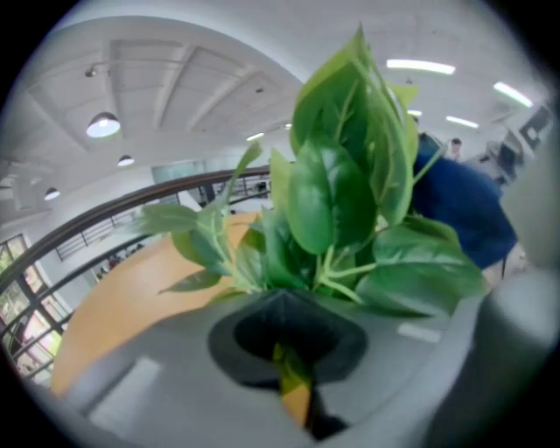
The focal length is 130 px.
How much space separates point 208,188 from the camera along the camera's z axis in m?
0.747

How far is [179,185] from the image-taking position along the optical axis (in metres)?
0.600

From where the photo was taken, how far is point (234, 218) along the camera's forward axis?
0.623 meters

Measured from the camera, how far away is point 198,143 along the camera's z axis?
13.028ft

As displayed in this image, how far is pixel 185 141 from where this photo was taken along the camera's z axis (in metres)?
3.578

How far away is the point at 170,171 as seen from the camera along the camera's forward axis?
3.702 metres

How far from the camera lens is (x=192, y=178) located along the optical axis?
663 millimetres
